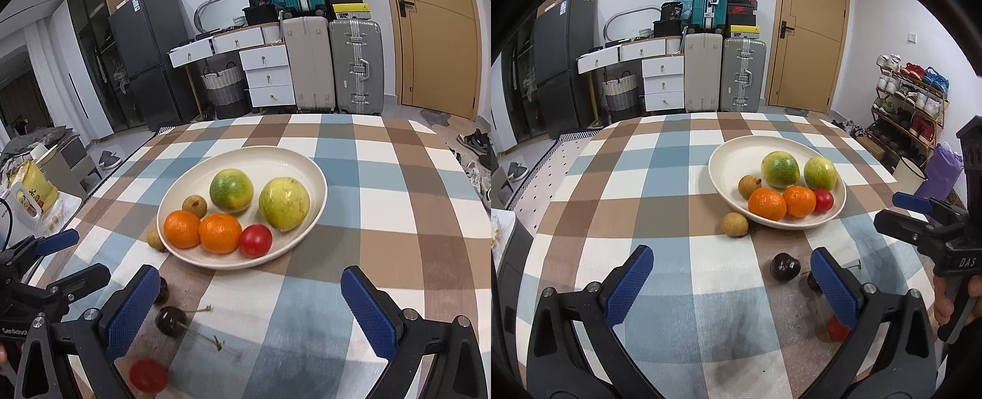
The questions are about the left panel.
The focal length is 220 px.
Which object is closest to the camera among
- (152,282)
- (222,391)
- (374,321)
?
(374,321)

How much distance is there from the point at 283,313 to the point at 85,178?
2.128 metres

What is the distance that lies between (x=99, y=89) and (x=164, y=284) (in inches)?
129.23

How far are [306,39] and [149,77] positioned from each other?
154.5cm

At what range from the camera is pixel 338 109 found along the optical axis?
1517 millimetres

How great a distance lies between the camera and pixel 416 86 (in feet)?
4.591

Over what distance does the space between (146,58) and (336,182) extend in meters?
2.262

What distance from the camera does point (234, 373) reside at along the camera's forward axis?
0.137 metres

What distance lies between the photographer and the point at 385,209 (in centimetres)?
22.5

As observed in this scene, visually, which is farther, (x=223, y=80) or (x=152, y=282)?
(x=223, y=80)

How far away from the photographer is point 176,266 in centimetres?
23.5

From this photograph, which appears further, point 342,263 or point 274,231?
point 274,231

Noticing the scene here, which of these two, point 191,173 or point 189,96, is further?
point 189,96

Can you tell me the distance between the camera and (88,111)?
257.4cm

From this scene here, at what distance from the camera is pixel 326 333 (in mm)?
147

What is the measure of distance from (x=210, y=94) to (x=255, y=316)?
201.6 centimetres

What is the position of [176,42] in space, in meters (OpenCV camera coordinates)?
(-0.706, -1.587, 1.723)

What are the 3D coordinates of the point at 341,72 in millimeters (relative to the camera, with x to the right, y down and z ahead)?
(679, -918, 1274)

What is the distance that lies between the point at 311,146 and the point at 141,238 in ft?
1.014

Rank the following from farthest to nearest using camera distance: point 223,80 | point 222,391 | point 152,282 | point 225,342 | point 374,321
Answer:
point 223,80, point 225,342, point 222,391, point 152,282, point 374,321

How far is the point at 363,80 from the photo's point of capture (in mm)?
1227

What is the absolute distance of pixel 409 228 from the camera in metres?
0.195

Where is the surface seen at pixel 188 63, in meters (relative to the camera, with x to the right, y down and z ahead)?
(-0.553, -1.302, 1.773)
